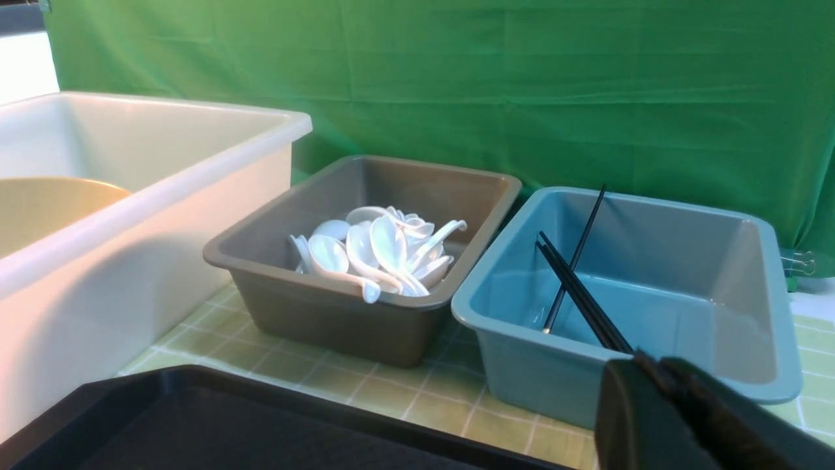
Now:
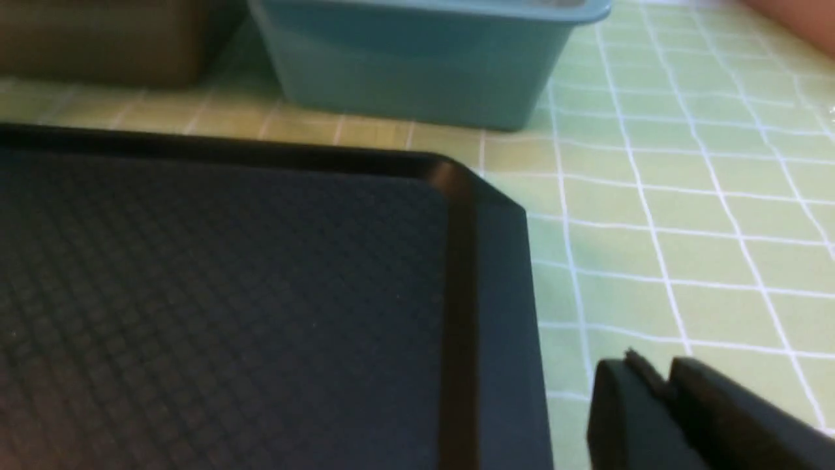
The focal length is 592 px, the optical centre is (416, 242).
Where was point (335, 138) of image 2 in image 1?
[529, 440]
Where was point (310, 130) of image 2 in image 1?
[507, 427]
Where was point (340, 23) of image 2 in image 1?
[549, 356]
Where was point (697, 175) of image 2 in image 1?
out of view
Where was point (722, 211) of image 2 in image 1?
out of view
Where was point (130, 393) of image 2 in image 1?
out of view
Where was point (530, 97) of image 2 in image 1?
hidden
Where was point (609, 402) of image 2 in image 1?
on the gripper
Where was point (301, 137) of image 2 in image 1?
[499, 434]
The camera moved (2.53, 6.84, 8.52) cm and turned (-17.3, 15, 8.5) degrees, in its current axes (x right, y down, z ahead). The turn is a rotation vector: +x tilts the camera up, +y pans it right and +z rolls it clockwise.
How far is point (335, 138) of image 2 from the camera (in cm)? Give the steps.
In image 1: (529, 440)
Lens distortion: small
Without the rotation = (529, 440) rotated by (17.3, -15, -8.5) degrees = (384, 246)
Disparity in y = 246 - 138 = 108 px
Pixels from centre = 246 - 242 = 4 px
Depth = (focal length · move down - pixels from centre · move ahead) / disparity = (592 · 6.84 - 4 · 8.52) / 108 = (4049.28 - 34.08) / 108 = 4015.2 / 108 = 37.2 cm
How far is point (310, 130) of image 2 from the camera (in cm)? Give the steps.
In image 1: (507, 427)
Lens distortion: small
Without the rotation = (507, 427) rotated by (17.3, -15, -8.5) degrees = (362, 238)
Disparity in y = 238 - 130 = 108 px
Pixels from centre = 238 - 242 = -4 px
Depth = (focal length · move down - pixels from centre · move ahead) / disparity = (592 · 6.84 - (-4) · 8.52) / 108 = (4049.28 - (-34.08)) / 108 = 4083.36 / 108 = 37.8 cm
